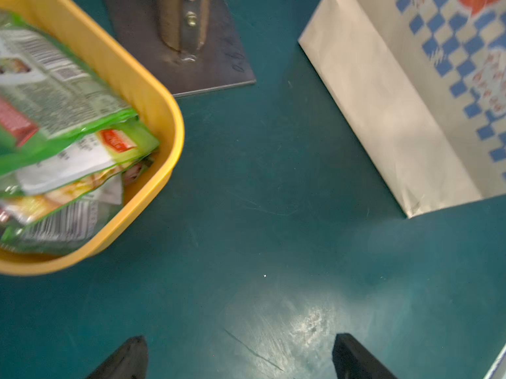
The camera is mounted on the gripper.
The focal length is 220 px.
How far should the fingers shift up or down, in the wrist frame, to be in line with the yellow tray at pixel column 58, row 17?
=> Up 138 millimeters.
From the fingertips, how far forward (along the gripper axis) is the yellow tray at pixel column 58, row 17?
=> 163 millimeters.
Is the gap between the fingertips and the metal base plate at pixel column 220, row 69 smaller than 600 millimeters?
=> Yes.
what sideways move puts the gripper in line with the yellow tray at pixel column 58, row 17?
=> Left 148 millimeters.
